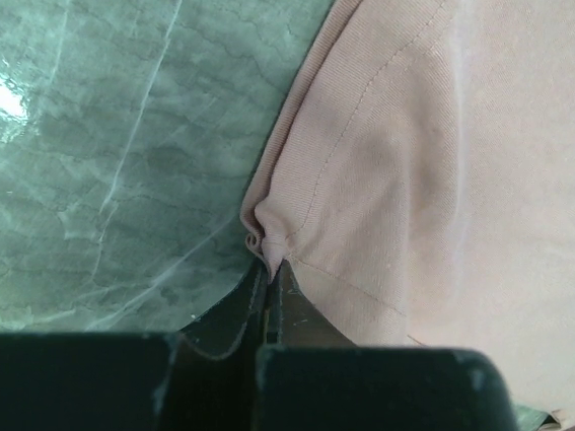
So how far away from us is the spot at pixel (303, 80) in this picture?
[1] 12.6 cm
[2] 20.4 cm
1
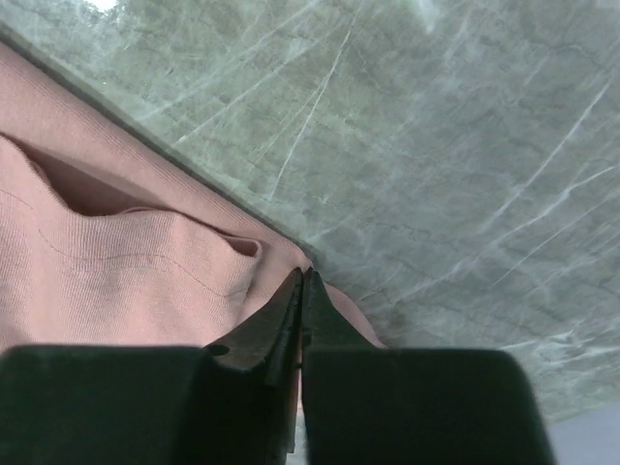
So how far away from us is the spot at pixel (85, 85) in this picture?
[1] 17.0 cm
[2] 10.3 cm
2
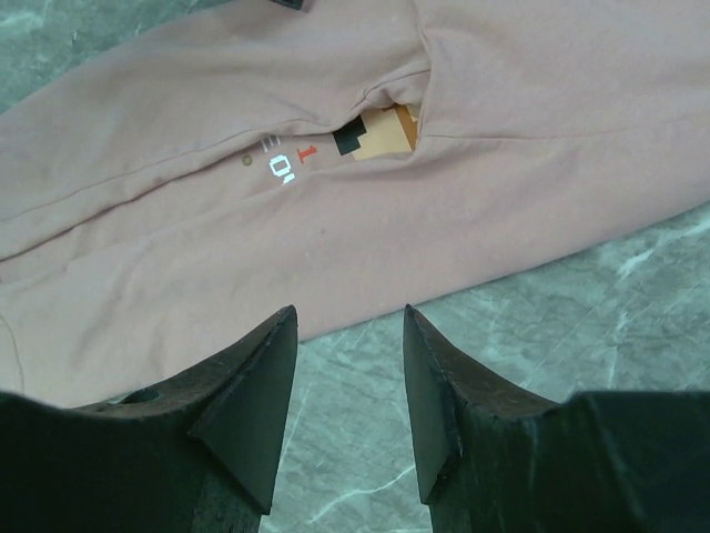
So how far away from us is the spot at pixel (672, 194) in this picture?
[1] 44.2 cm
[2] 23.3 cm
2
